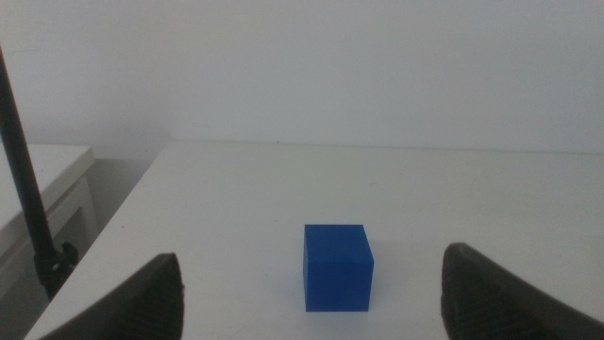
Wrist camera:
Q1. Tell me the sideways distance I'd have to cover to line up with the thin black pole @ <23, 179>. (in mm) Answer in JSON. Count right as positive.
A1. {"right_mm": -289}

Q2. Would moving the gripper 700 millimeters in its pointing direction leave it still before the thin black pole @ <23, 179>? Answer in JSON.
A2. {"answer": false}

